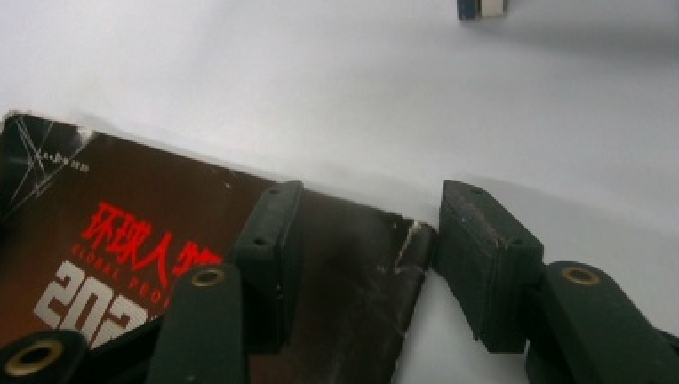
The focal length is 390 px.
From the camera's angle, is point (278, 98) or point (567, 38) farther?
point (278, 98)

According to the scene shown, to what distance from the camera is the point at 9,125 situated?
219 mm

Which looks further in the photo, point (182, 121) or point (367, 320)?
point (182, 121)

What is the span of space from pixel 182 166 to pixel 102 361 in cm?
10.8

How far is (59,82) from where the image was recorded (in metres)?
0.233

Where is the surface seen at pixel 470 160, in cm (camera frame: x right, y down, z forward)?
(4.0, -1.0, 11.9)

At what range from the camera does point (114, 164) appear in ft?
0.571

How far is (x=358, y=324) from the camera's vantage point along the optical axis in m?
0.111

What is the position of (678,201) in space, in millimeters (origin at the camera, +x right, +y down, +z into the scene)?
(84, 2, 96)

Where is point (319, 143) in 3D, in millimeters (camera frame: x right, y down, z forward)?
(-8, -18, 142)

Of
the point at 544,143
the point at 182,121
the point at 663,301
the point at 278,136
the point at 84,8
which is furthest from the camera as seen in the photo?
the point at 84,8

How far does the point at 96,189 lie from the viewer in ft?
0.564

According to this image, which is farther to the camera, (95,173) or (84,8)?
(84,8)

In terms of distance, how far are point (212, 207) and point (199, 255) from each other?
0.078 ft

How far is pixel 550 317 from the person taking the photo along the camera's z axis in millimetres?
62

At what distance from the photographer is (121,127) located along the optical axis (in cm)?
19.1

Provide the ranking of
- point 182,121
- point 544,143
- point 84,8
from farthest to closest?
point 84,8
point 182,121
point 544,143

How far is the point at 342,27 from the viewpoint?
16.1cm

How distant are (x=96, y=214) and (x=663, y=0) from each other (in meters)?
0.219

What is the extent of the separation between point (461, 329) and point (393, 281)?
0.022 metres

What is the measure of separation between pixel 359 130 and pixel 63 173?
15.0 centimetres

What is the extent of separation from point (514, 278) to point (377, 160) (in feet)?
0.229

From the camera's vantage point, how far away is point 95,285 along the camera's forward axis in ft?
0.493
